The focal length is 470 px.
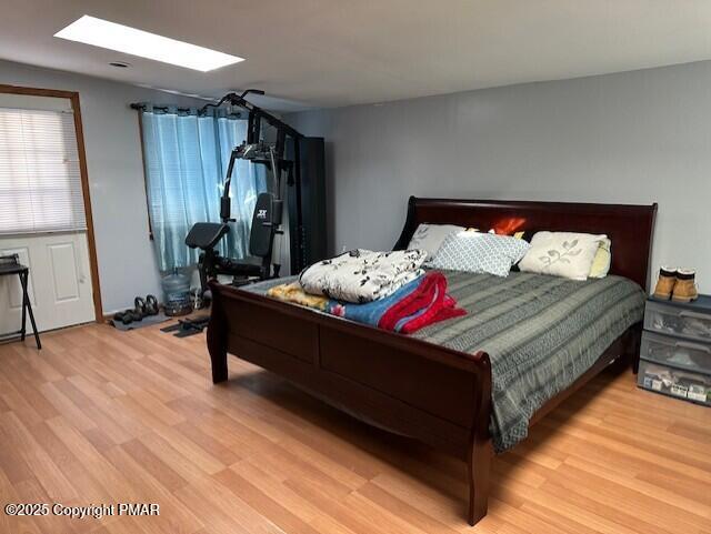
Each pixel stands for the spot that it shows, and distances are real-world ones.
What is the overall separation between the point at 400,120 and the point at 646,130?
2136 millimetres

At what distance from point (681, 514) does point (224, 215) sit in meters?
3.83

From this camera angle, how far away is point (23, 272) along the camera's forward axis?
12.2 feet

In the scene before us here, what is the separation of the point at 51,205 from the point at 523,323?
4009 millimetres

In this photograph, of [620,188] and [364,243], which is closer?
[620,188]

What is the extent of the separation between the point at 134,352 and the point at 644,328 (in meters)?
3.68

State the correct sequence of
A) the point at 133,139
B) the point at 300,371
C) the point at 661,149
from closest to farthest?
1. the point at 300,371
2. the point at 661,149
3. the point at 133,139

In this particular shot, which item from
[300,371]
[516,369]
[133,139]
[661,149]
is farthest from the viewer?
[133,139]

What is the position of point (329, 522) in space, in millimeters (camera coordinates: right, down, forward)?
(-105, 1023, 1895)

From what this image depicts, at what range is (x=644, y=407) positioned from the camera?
2791mm

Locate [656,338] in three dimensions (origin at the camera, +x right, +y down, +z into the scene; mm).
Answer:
(1885, 446, 2967)

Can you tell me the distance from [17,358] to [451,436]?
3.47m

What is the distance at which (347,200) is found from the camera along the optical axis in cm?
524

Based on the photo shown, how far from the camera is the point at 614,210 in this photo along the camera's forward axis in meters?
3.36

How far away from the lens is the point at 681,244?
10.3ft

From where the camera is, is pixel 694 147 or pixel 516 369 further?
pixel 694 147

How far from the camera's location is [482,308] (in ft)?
8.32

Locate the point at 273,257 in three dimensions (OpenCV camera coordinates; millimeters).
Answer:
(-1019, -125, 5906)

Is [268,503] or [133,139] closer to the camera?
[268,503]

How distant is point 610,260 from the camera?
3.38 meters

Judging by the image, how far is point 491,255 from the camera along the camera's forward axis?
343 cm

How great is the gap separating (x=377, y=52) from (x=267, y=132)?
3.00 m

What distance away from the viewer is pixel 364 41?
263cm
